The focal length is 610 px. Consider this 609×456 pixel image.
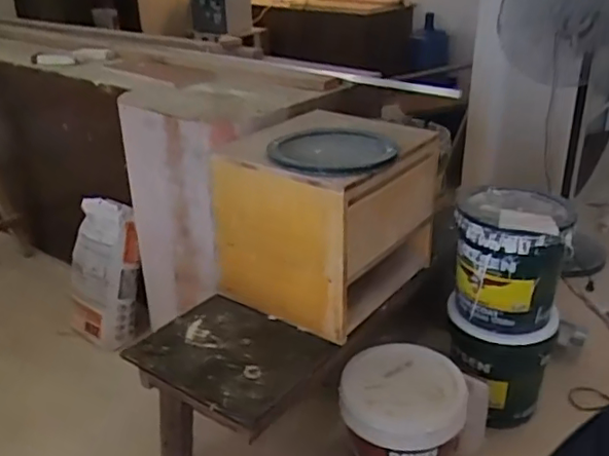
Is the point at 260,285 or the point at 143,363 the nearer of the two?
the point at 143,363

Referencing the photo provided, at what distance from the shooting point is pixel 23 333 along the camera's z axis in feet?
7.717

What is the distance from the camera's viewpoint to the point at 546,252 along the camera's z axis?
4.779 feet

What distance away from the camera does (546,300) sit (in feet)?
5.172

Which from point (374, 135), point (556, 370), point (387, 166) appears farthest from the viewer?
point (556, 370)

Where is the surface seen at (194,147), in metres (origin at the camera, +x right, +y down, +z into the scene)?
(-0.315, -0.233, 1.758)

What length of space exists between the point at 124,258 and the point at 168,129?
21.35 inches

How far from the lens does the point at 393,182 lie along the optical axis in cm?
136.1

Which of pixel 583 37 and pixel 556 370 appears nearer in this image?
pixel 556 370

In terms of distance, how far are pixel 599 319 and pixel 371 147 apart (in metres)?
1.256

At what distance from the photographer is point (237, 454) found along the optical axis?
171.6 cm

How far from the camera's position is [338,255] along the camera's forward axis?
1333 mm

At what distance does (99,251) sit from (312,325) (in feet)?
2.994

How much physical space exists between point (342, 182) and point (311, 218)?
0.449ft

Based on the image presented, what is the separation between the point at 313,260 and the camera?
143.8 centimetres

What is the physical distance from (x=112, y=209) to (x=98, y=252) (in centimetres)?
16.7

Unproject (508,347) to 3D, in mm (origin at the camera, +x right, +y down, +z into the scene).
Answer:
(540, 317, 1603)

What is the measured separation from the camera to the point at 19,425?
2021 millimetres

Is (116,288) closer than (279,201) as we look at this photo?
No

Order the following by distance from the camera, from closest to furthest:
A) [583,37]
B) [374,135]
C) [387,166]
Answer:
[387,166], [374,135], [583,37]

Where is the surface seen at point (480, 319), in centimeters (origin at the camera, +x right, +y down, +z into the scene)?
(46.7, 24.3, 160.5)

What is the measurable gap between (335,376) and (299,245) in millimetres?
637

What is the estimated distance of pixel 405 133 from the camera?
154.9cm
